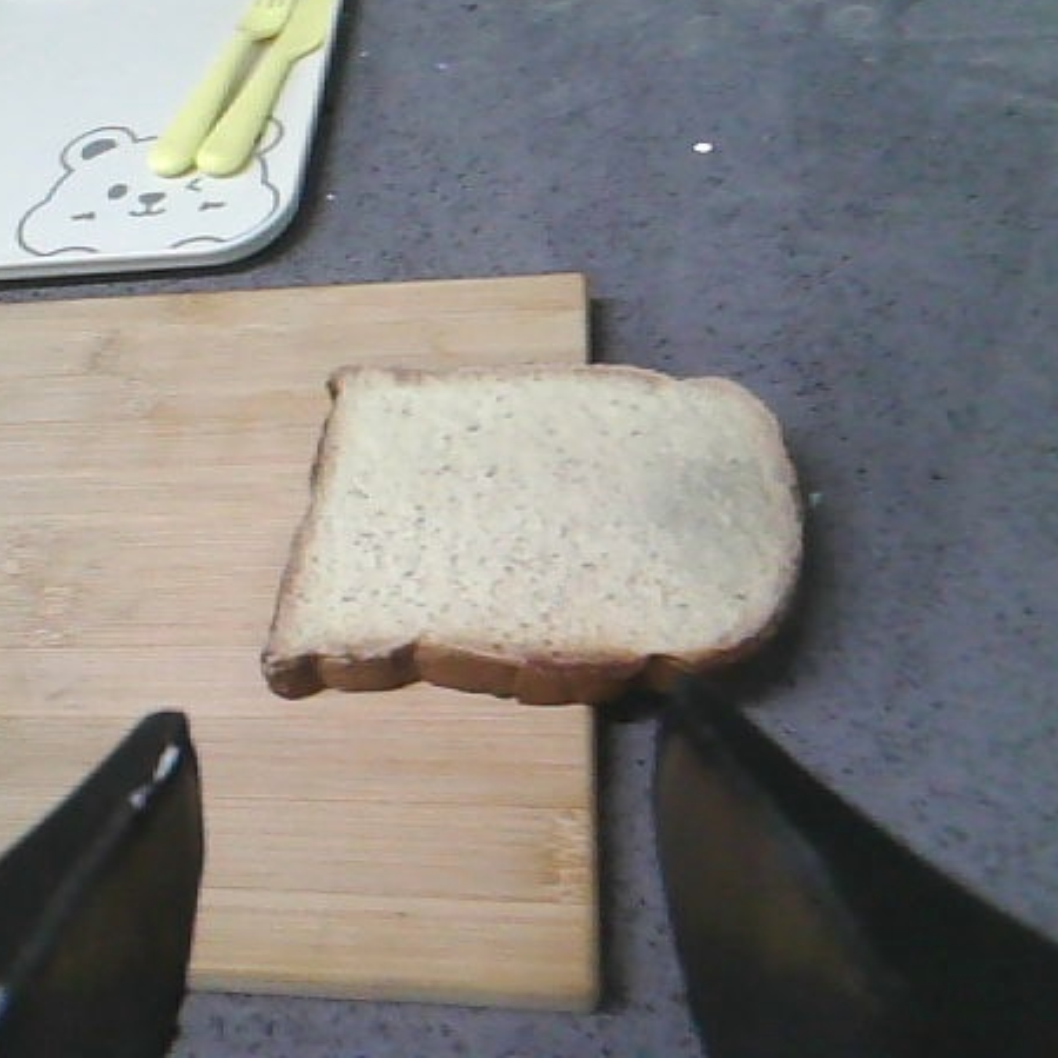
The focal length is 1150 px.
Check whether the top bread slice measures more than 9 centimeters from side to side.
Yes.

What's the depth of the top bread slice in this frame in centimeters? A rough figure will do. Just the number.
32

